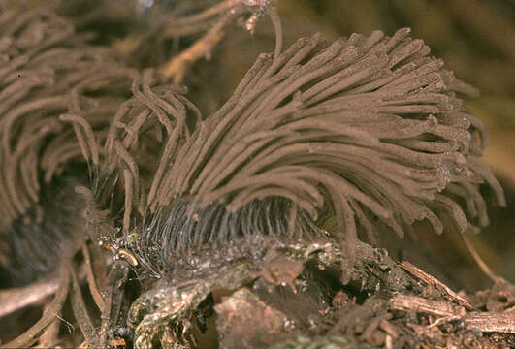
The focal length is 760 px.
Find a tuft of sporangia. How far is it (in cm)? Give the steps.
Position in the image: (325, 153)
Opposite edges: (147, 200), (470, 112)
Apparent span = sqrt((470 - 147)^2 + (200 - 112)^2) = 335 px
Physical span: about 1.4 cm
Depth = focal length * physical span / apparent span = 760 * 1.4 / 335 = 3.2 cm
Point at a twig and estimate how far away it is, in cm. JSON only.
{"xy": [197, 49], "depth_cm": 4.5}
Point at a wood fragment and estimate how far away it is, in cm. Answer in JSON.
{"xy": [434, 283], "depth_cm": 3.4}
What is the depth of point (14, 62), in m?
0.040
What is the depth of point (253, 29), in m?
0.042
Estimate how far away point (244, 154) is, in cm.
3.1
